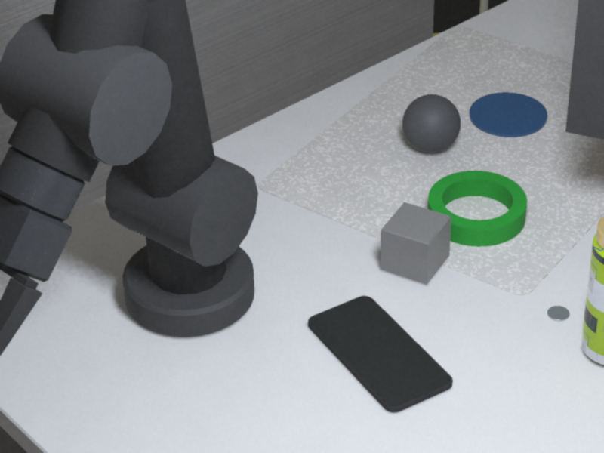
- What's the range from the camera to the coin at (x=558, y=313), in m? Return JSON.
- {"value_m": 1.55}
- Which is nearest the camera out of the coaster at (x=508, y=115) and the phone at (x=380, y=354)? Return JSON.
- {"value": "phone"}
- Quick one: how much further out is the spot at (x=488, y=276) than the spot at (x=3, y=337), in m? Return JSON.
- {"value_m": 0.31}
- depth of the spot at (x=400, y=249)
Measure in m. Return JSON.
- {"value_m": 1.58}
- How far is the coaster at (x=508, y=115) located from the phone at (x=380, y=354), in m? Return JSON.
- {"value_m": 0.46}
- How far is the spot at (x=157, y=254) located from the coin at (x=558, y=313), in m? Return JSON.
- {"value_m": 0.40}
- The spot at (x=199, y=272) closer than 4 m to the lens? Return JSON.
- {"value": true}
